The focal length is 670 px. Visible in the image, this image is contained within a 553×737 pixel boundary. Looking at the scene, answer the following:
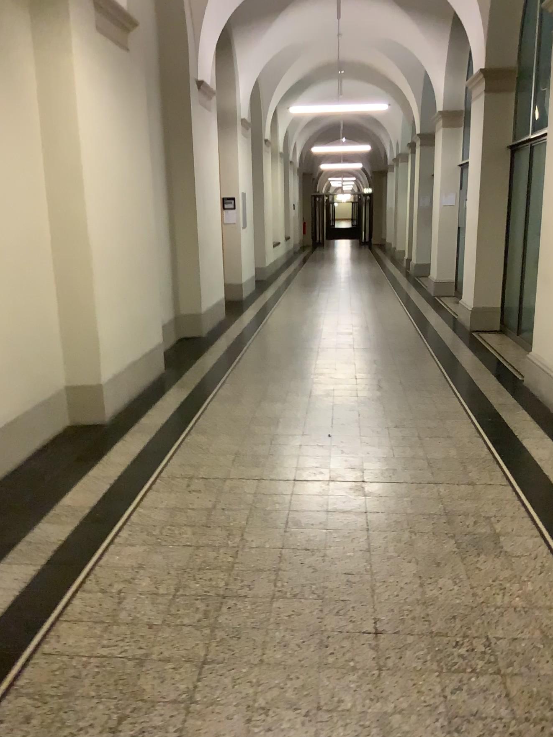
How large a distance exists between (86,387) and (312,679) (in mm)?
3195

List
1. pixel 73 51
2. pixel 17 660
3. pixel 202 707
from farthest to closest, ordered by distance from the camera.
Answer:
pixel 73 51 > pixel 17 660 > pixel 202 707

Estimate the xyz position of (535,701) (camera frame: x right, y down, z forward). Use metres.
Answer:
(0.82, 1.05, 2.10)

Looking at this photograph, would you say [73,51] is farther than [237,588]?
Yes

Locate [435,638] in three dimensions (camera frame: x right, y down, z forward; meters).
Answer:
(0.57, 0.97, 2.40)

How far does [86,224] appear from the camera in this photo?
4689mm

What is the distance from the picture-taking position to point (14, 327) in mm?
4115

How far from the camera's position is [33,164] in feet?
14.2

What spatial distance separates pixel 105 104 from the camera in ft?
16.0

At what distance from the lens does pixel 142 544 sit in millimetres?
3120

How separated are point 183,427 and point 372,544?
2.00 m

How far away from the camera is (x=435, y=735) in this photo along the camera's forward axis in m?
1.97

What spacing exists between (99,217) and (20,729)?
3.58 meters

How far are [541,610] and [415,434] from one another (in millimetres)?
2030

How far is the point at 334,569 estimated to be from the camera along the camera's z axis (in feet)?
9.45

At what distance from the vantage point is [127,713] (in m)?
2.07

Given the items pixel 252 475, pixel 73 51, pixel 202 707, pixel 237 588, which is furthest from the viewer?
pixel 73 51

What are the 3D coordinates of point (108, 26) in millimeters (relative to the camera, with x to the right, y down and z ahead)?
(-1217, -2479, 4868)

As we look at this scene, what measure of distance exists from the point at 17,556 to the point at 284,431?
2.08 m

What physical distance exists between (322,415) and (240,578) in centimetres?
226

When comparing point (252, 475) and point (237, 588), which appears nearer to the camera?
point (237, 588)

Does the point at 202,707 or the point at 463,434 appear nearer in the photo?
the point at 202,707

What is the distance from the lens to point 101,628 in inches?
98.0
